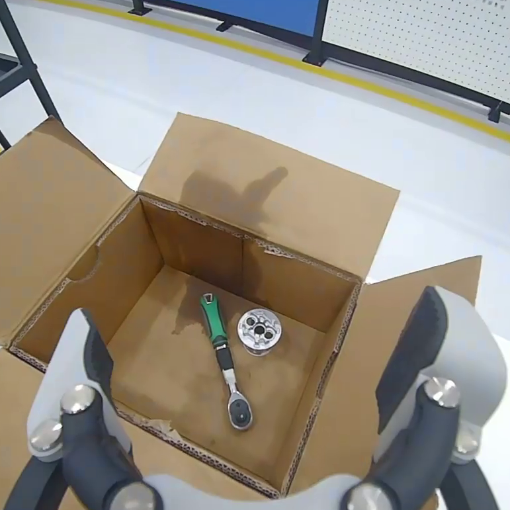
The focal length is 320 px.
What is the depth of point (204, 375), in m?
0.442
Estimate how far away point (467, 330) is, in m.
0.081
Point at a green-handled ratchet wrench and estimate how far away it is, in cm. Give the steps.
Location: (222, 362)
Edge pixels: (210, 293), (244, 429)
Size in the image = √((244 − 210)² + (429 − 293)²) = 140 px
Physical size ≈ 19.2 cm
Distance from the camera = focal length × physical size / size in the image = 320 × 19.2 / 140 = 43.9 cm
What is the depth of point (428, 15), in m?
1.618
